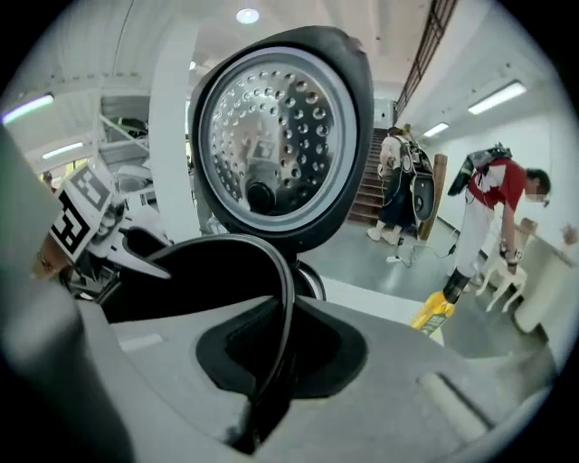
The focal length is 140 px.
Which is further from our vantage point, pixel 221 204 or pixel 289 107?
pixel 221 204

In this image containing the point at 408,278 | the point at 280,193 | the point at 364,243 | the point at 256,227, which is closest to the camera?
the point at 280,193

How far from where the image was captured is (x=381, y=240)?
165.8cm

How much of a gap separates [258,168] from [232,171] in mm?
51

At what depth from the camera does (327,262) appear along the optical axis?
1358mm

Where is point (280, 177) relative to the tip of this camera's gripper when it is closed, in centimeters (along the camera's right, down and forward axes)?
(0.0, -11.4, 5.3)

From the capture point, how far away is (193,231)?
41.83 inches

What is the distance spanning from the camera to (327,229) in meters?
0.143

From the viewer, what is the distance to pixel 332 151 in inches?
4.63

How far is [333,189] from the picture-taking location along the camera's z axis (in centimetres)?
12.9

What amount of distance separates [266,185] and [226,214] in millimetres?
96

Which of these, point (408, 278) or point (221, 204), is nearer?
point (221, 204)

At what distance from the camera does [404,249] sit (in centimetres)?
140.5

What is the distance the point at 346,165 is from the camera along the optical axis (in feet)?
0.368

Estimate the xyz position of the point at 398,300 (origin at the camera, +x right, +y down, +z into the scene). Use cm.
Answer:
(32.0, 21.0, 30.0)

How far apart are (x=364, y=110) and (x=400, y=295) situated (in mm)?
1353

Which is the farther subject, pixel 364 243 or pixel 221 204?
pixel 364 243

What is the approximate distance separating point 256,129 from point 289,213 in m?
0.113

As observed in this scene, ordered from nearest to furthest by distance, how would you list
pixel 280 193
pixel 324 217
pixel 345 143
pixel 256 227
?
pixel 345 143 < pixel 324 217 < pixel 280 193 < pixel 256 227

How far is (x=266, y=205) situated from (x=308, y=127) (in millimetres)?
108

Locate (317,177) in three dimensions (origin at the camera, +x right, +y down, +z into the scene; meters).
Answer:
(0.032, -0.053, 0.139)

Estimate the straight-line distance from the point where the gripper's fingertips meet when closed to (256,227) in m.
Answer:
0.121

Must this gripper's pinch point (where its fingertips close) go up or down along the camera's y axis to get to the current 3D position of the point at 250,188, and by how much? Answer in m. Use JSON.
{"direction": "up", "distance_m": 0.108}

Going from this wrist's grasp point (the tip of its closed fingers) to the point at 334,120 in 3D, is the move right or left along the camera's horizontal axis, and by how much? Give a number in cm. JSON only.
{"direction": "right", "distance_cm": 5.0}

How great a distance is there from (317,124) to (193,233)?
4.233 ft

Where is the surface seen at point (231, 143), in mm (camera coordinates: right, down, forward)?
(-79, -120, 169)

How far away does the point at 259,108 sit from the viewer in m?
0.127
